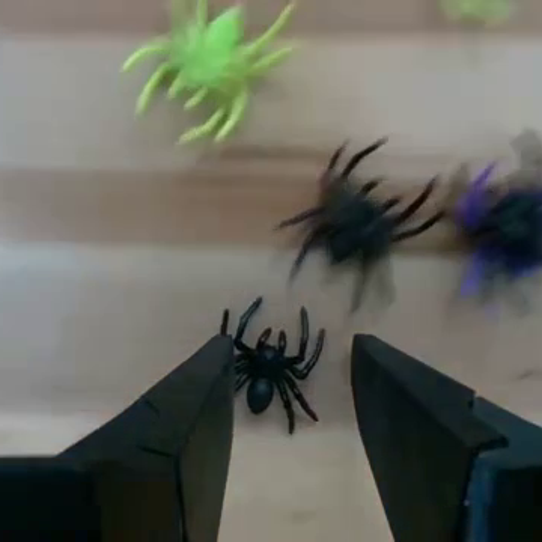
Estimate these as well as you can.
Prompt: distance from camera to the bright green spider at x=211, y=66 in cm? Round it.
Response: It's about 10cm away.

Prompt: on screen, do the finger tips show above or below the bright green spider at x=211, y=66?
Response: The finger tips appear below the bright green spider at x=211, y=66 in the image.

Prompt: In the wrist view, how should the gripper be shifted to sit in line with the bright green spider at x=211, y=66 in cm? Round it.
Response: 2cm left and 6cm up in the gripper's own frame.

